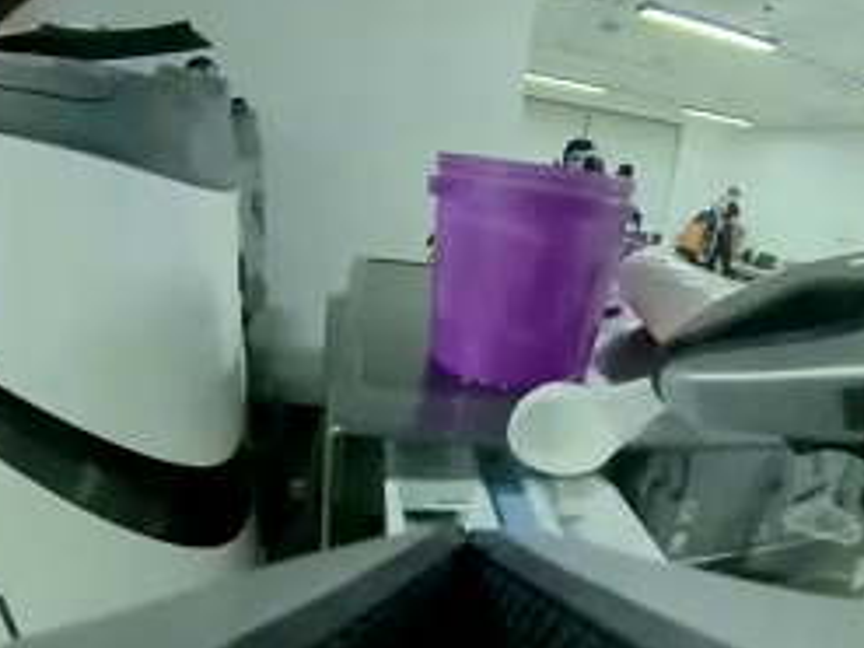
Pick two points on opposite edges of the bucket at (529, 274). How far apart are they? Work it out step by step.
True span ≈ 13.1 cm
Opposite edges: (436, 268), (610, 287)
Apparent span = √((610 − 436)² + (287 − 268)²) = 175 px
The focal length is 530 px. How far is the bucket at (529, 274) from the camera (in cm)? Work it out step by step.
Depth = focal length × true span / apparent span = 530 × 13.1 / 175 = 39.7 cm
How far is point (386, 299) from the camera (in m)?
0.582
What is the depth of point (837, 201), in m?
4.567
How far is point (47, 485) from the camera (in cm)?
37.0
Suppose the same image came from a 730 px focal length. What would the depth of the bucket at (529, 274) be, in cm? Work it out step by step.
Depth = focal length × true span / apparent span = 730 × 13.1 / 175 = 54.6 cm
